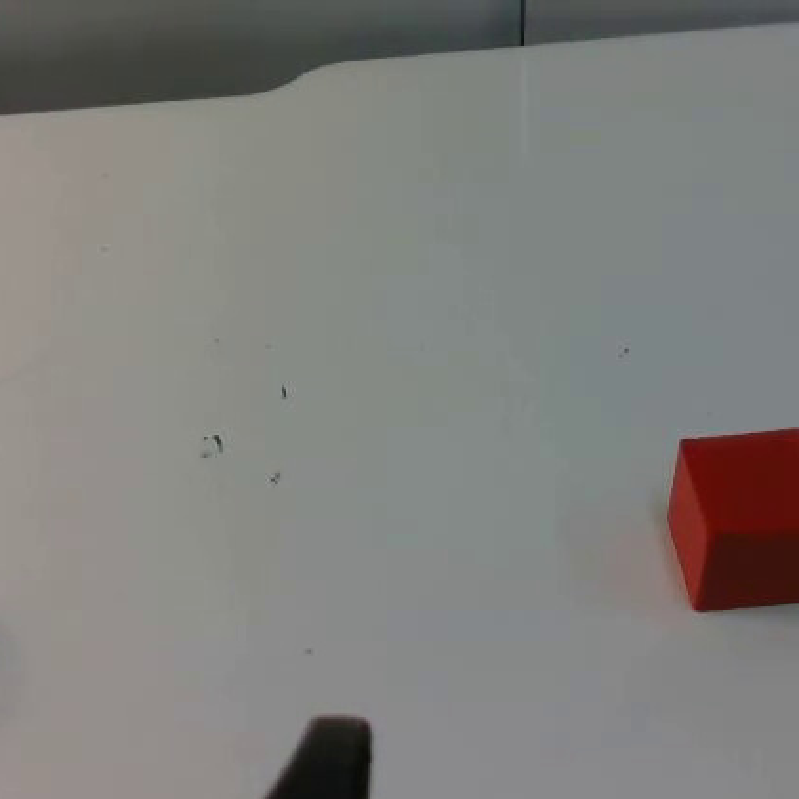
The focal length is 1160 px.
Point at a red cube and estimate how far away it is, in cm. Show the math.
Pixel: (752, 517)
Edges: (747, 434), (762, 605)
Span in pixels = sqrt((762 - 747)^2 + (605 - 434)^2) = 172 px
Physical span ≈ 6.8 cm
Depth = focal length * physical span / span in pixels = 1160 * 6.8 / 172 = 45.9 cm
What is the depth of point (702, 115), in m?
0.695
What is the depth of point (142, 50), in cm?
78.4
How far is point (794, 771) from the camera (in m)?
0.420
